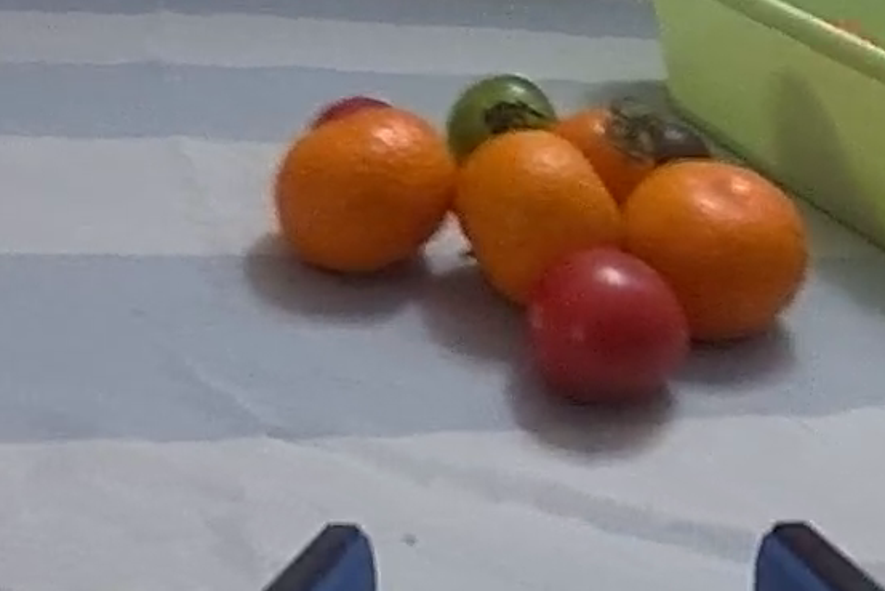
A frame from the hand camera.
Width of the red tomato @ <602, 319> please. Roughly is fine.
Answer: 1 inch.
which is deeper the red tomato @ <602, 319> or the green tomato @ <504, 95>
Answer: The green tomato.
What is the true 3D distance from the red tomato @ <602, 319> to the green tomato @ <504, 95>? Roughly is fine.
Answer: 4 inches.
